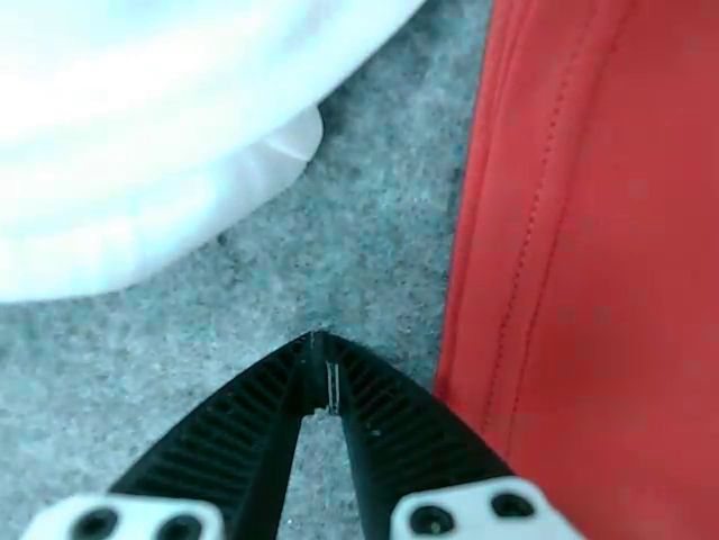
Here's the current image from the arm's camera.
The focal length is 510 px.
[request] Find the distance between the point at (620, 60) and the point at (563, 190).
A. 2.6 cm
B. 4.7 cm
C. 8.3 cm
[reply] A
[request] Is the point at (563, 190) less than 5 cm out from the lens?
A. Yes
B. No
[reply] B
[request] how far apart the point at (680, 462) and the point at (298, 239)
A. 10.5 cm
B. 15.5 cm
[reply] A
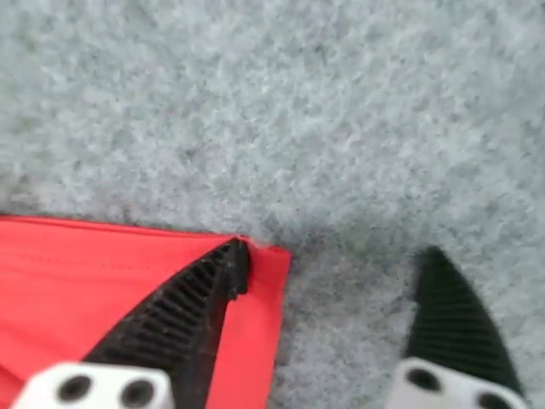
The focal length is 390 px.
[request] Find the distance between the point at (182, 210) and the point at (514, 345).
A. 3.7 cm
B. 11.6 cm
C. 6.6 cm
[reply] B
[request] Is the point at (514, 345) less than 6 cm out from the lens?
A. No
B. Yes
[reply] A
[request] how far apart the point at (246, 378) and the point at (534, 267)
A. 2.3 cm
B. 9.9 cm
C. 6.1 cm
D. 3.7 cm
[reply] B
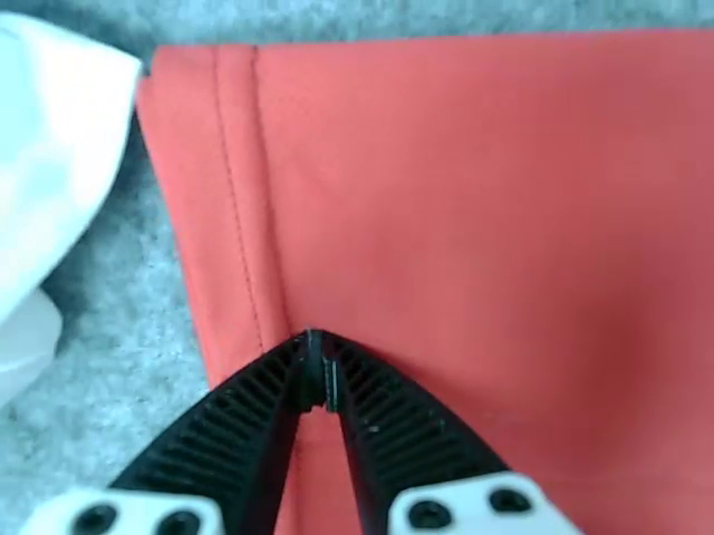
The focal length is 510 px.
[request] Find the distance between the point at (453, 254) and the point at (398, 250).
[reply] 1.2 cm
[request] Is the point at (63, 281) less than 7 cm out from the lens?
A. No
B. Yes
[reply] A
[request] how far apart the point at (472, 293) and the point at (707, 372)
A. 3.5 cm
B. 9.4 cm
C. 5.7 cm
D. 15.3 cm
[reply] C
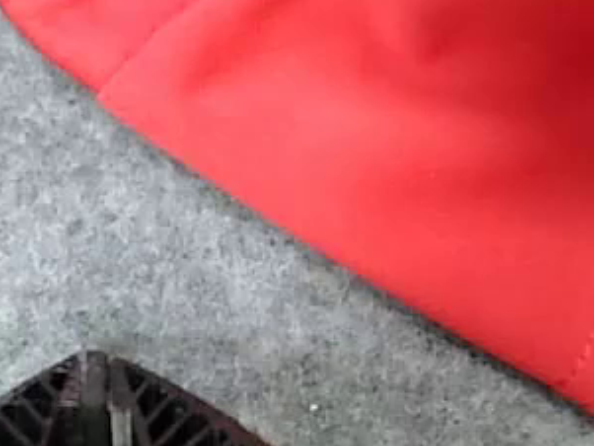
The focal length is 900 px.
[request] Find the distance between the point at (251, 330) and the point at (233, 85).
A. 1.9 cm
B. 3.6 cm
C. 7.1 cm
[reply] B
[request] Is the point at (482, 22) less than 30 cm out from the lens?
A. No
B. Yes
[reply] B
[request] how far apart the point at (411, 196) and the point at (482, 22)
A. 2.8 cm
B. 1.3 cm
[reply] A
